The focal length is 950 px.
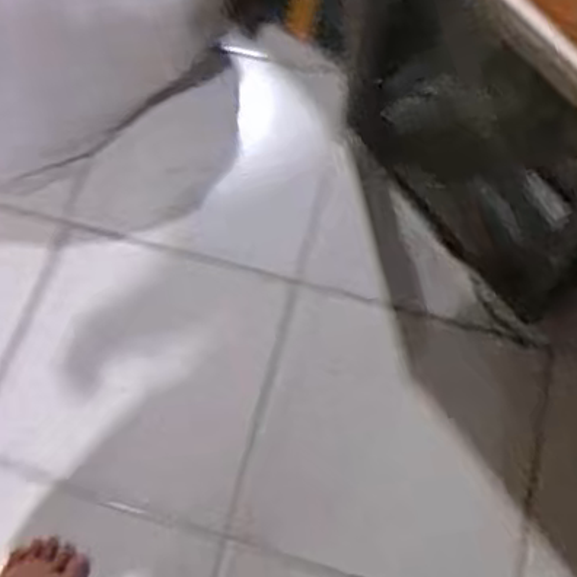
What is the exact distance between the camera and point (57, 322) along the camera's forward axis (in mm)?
1525

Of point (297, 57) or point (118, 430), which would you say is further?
point (297, 57)

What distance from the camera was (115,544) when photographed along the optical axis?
1400 millimetres

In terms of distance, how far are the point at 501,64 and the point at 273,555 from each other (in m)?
0.830

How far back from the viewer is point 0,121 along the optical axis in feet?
5.040

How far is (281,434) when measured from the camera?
147.8cm

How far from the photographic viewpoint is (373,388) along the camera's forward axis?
1503mm

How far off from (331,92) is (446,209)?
0.966ft

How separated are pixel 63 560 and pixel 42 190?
591 mm

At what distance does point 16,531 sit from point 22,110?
2.138 ft

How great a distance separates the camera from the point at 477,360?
1510mm

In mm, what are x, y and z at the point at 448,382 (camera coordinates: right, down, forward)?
(242, 139, 1506)

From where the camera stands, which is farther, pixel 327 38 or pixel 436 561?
pixel 327 38

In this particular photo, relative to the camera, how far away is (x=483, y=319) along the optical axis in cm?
152.7

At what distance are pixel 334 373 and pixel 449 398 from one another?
0.582ft

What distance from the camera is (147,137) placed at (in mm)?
1607

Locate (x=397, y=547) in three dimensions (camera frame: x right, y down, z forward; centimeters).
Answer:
(15.1, 36.1, 142.1)

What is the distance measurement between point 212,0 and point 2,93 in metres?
0.398

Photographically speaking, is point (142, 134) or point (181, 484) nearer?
point (181, 484)

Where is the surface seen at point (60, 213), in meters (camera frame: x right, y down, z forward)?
(-0.389, -0.128, 1.601)

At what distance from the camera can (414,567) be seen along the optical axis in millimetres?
1410
